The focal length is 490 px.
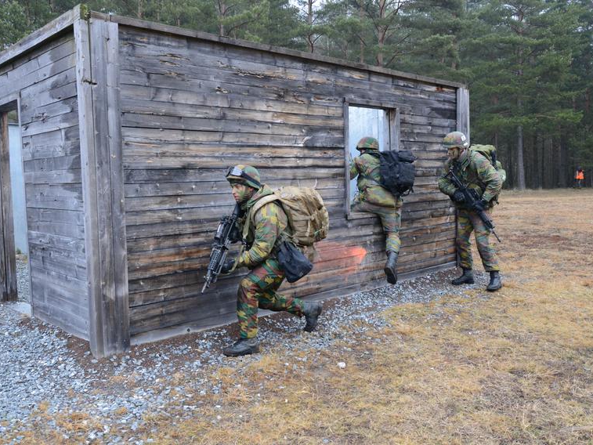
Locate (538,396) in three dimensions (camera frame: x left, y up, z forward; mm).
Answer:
(-2003, -1436, 4068)

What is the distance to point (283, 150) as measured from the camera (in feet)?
20.7

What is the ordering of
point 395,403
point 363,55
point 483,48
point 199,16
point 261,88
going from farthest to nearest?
point 483,48
point 363,55
point 199,16
point 261,88
point 395,403

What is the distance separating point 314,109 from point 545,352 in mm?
4059

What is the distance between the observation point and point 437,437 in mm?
3422

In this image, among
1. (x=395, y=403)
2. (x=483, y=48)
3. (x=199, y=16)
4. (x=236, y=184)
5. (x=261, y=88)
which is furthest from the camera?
(x=483, y=48)

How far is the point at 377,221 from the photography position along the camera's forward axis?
7.67 meters

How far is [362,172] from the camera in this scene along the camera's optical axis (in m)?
7.61

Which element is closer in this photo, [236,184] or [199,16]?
[236,184]

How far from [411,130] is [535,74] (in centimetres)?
2625

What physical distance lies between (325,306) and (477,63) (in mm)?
30891

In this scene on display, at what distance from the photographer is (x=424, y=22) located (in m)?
26.1

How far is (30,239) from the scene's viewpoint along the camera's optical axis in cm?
602

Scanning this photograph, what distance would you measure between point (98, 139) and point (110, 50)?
0.87 m

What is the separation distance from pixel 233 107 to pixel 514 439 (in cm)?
432

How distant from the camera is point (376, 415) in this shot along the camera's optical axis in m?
3.73

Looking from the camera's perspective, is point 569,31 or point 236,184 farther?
point 569,31

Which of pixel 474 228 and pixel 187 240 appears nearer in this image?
pixel 187 240

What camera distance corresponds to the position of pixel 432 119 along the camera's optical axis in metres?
8.58

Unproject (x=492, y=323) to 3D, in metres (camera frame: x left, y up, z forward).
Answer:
(-2.41, -1.25, 6.05)

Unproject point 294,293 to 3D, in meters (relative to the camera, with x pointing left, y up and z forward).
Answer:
(0.02, -0.95, 6.53)

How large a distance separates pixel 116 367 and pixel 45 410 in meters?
0.82

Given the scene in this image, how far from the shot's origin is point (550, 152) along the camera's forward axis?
41828mm
